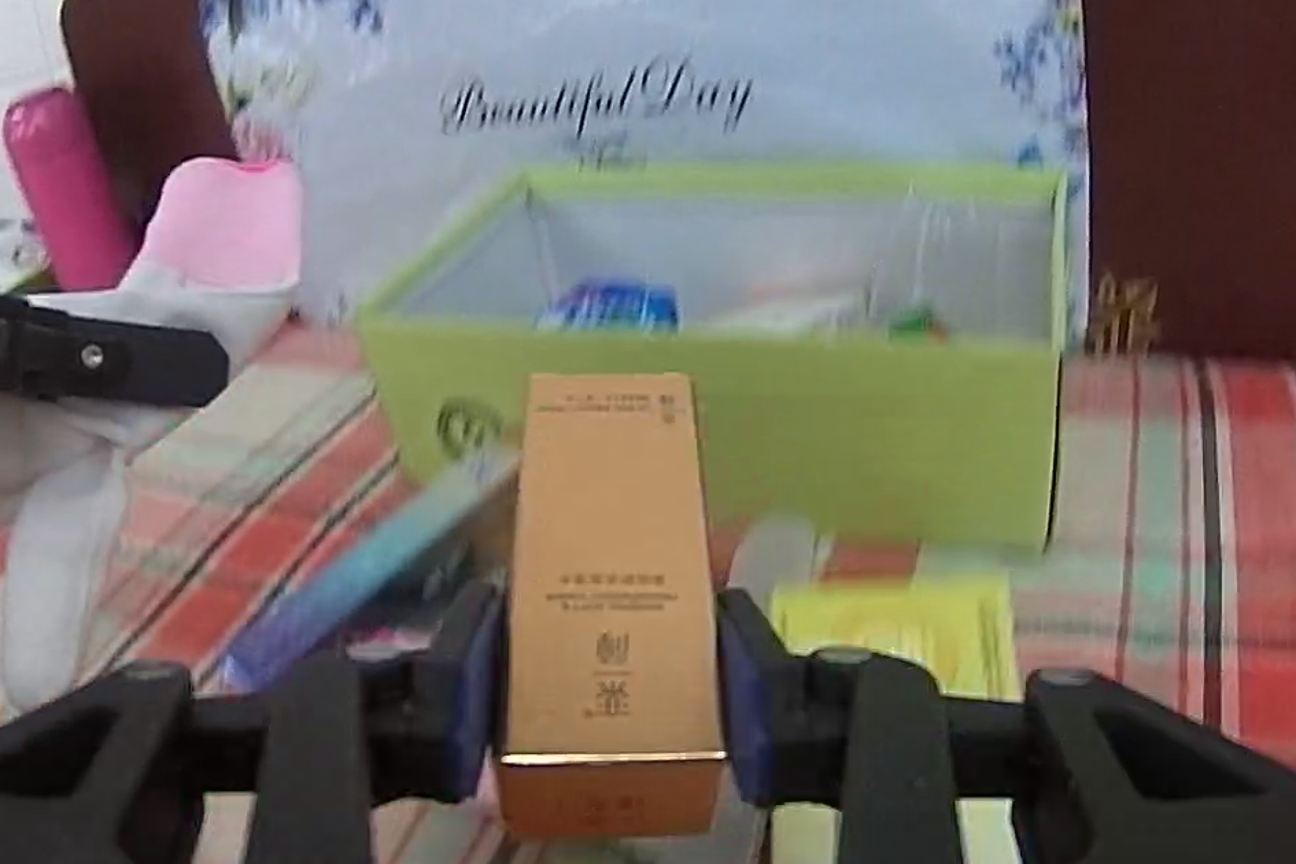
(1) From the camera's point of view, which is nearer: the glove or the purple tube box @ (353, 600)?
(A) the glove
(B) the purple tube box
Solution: (A) the glove
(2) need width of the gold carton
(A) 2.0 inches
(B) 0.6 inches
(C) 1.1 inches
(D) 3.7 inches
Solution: (C) 1.1 inches
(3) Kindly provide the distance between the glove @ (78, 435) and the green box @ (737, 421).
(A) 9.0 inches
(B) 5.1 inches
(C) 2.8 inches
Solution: (A) 9.0 inches
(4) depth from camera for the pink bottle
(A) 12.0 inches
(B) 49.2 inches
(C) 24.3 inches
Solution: (C) 24.3 inches
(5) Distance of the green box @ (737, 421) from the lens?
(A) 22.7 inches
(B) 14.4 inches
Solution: (B) 14.4 inches
